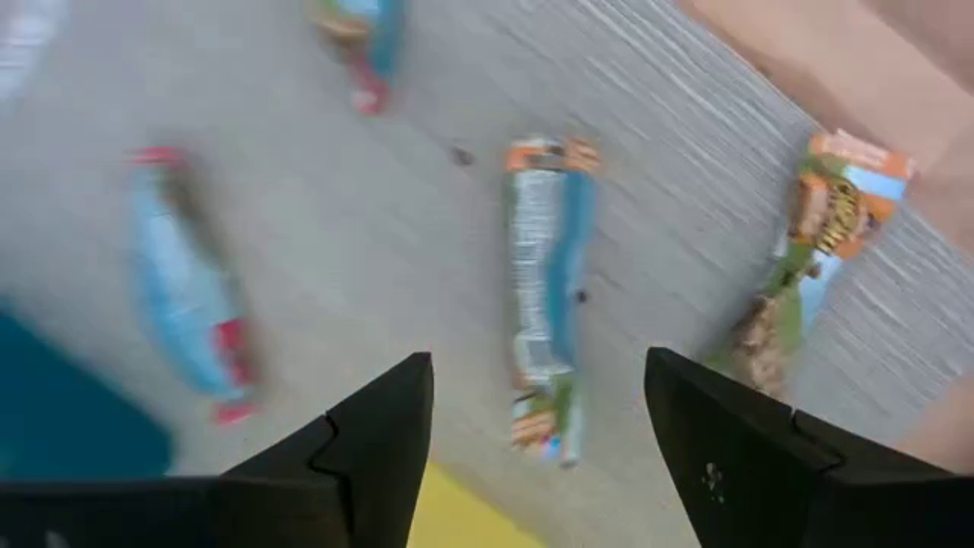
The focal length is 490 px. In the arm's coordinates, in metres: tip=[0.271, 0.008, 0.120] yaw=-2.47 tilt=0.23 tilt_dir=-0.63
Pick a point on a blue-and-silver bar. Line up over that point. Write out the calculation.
Blue-and-silver bar: at (544, 311)
Where the gripper would land: (530, 290)
Error right in the picture ≈ 0.007 m
Error up in the picture ≈ -0.009 m
Picture right, in the arm's axes = (cos(yaw), sin(yaw)) = (cos(-2.47), sin(-2.47)) = (-0.783, -0.622)
Picture up, in the arm's axes = (-sin(yaw), cos(yaw)) = (0.622, -0.783)
Move = error right × picture right + error up × picture up = 0.007 × (-0.783, -0.622) + (-0.009) × (0.622, -0.783) = (-0.011, 0.003) m
Goal = tip + move = (0.271, 0.008) + (-0.011, 0.003) = (0.260, 0.011) m
Length of the move = √((-0.011)² + 0.003²) = 0.011 m
Already lined up (within 0.02 m)? 0.011 < 0.02, so yes
